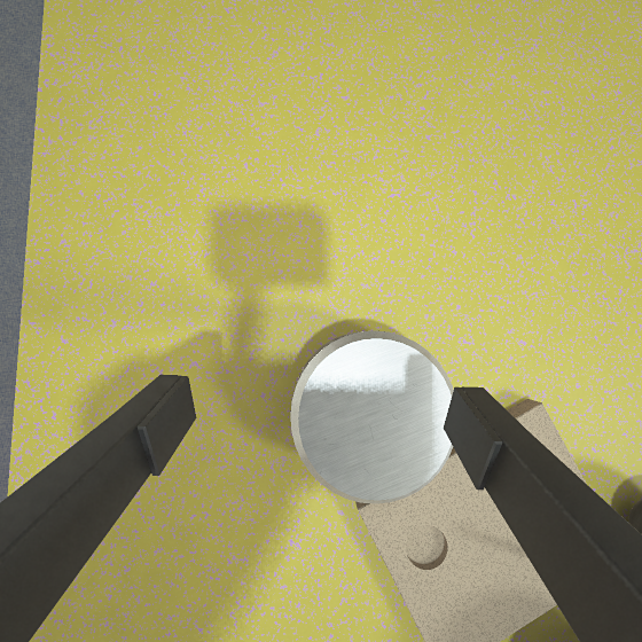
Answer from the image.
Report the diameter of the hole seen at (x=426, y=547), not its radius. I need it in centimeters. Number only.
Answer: 2.4
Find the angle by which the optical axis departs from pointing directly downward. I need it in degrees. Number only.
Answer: 5
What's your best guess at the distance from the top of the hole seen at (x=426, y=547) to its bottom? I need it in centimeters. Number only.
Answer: 0.4
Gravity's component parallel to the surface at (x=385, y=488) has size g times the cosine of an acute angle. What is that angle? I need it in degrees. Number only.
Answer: 90
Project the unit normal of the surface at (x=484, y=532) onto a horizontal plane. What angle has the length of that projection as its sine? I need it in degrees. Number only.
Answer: 0
